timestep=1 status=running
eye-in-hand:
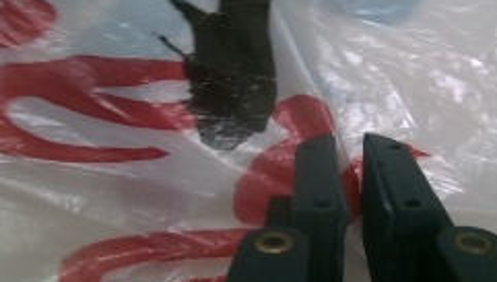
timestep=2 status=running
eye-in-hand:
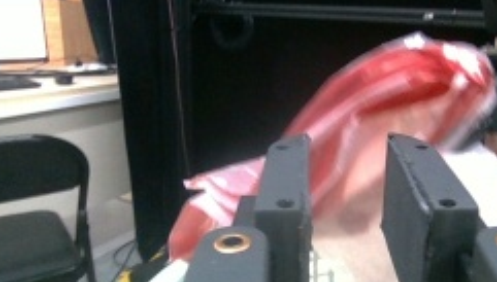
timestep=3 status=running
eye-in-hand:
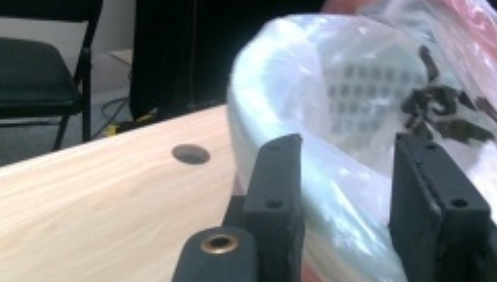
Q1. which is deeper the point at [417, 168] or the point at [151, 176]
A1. The point at [151, 176] is more distant.

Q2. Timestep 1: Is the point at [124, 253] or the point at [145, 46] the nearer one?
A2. The point at [124, 253] is in front.

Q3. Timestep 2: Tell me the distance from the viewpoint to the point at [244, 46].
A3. That's 161.7cm.

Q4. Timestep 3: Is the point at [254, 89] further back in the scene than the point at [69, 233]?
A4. no

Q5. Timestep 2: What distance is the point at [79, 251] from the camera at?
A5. I'd say 123.1cm.

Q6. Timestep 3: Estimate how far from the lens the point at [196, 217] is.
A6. Roughly 49.5cm from the viewpoint.

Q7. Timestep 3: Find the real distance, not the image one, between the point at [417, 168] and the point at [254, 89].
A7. Best guess: 9.6cm.

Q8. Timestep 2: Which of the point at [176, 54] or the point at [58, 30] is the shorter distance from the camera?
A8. The point at [176, 54] is in front.

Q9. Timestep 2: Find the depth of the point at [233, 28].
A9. The point at [233, 28] sits about 163.3cm away.

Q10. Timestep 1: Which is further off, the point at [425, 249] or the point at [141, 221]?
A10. The point at [141, 221], I'd say.

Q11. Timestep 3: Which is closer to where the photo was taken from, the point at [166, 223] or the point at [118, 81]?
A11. the point at [166, 223]

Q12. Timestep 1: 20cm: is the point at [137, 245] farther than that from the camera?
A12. no

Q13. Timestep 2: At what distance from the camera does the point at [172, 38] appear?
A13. Estimated at 157.6cm.

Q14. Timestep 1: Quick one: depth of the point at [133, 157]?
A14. I'd estimate 11.8cm.

